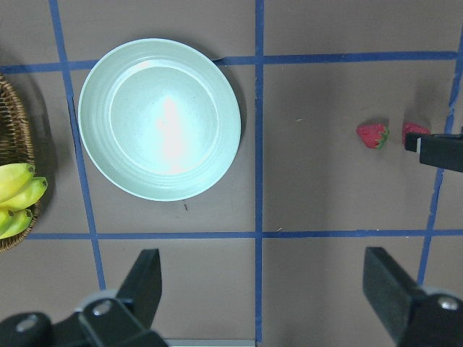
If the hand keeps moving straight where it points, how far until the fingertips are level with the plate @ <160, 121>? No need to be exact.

28 centimeters.

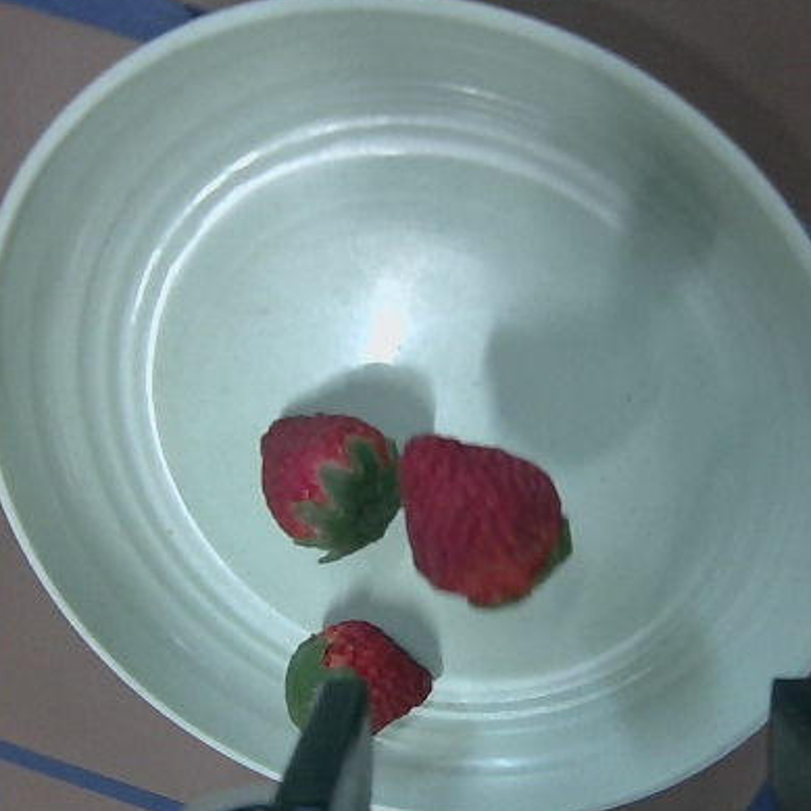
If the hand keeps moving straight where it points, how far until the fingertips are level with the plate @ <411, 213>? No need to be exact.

6 centimeters.

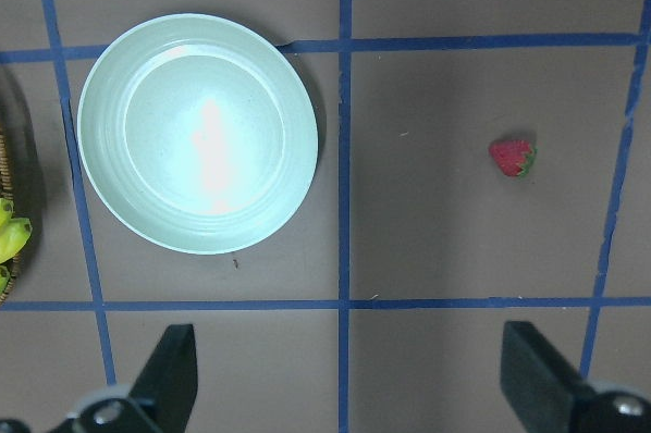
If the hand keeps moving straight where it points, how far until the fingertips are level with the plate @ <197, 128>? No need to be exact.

28 centimeters.

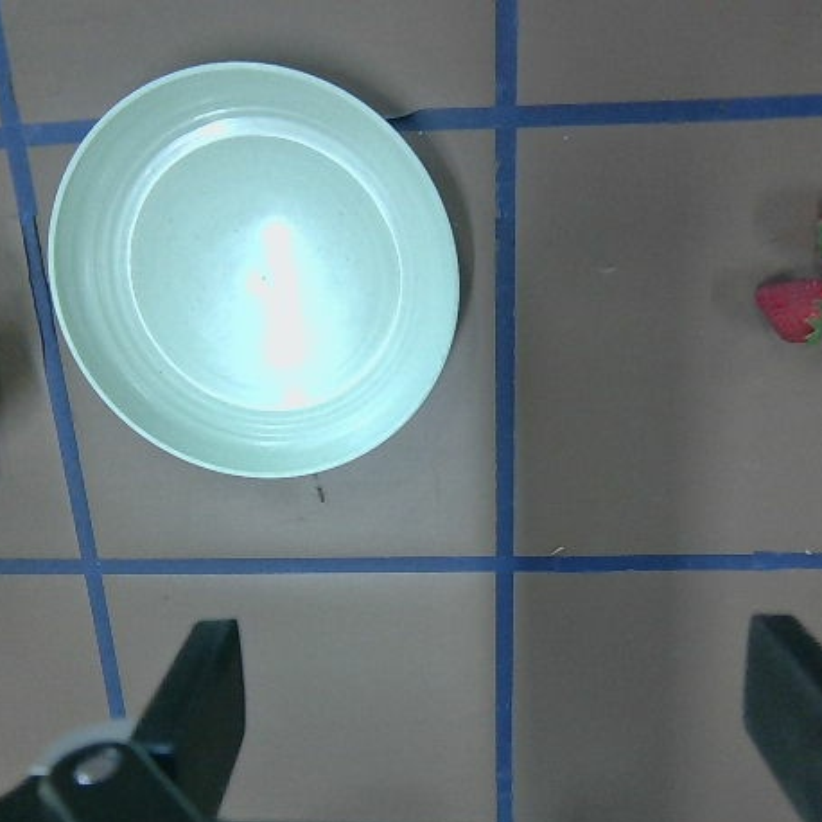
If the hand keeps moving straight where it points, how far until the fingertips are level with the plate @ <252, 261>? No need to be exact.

27 centimeters.

